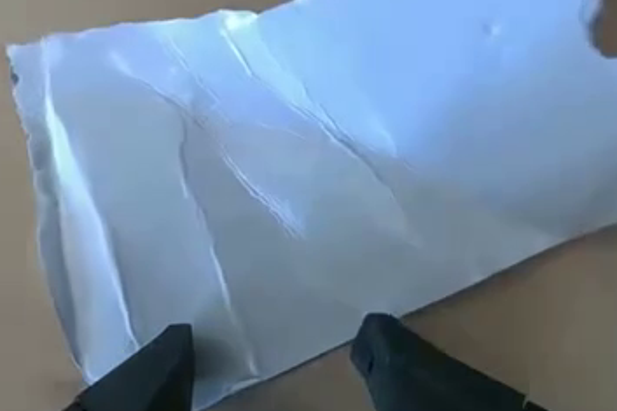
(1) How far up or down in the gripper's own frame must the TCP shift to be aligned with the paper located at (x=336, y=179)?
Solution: up: 3.1 centimetres
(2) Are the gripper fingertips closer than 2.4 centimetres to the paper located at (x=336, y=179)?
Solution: nope
